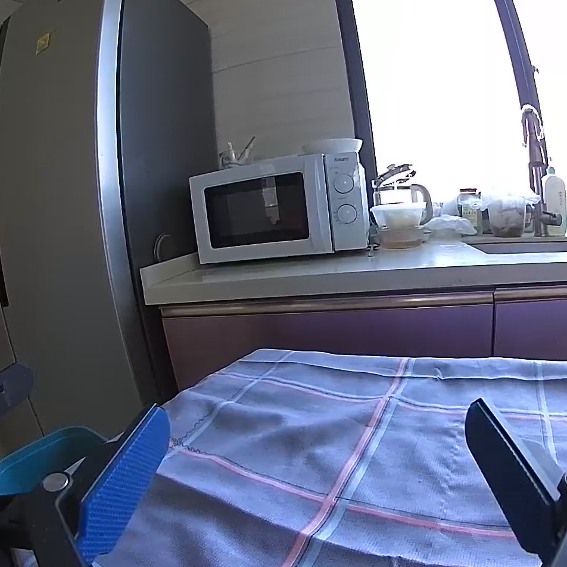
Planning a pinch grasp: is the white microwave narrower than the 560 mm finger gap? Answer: yes
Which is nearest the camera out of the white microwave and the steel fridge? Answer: It's the steel fridge.
